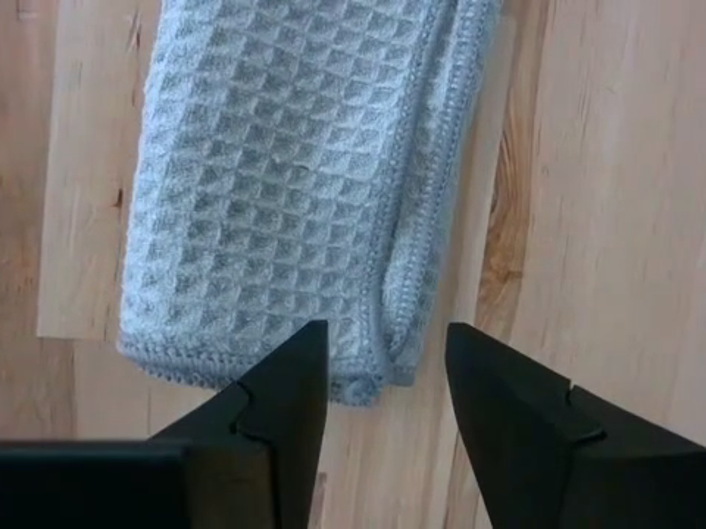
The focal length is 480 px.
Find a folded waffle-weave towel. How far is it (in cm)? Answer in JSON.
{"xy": [291, 182], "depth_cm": 12.9}
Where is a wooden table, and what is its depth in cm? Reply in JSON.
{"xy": [637, 193], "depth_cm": 17.0}
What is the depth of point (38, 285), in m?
0.131
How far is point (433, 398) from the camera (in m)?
0.160
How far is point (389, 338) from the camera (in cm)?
13.7
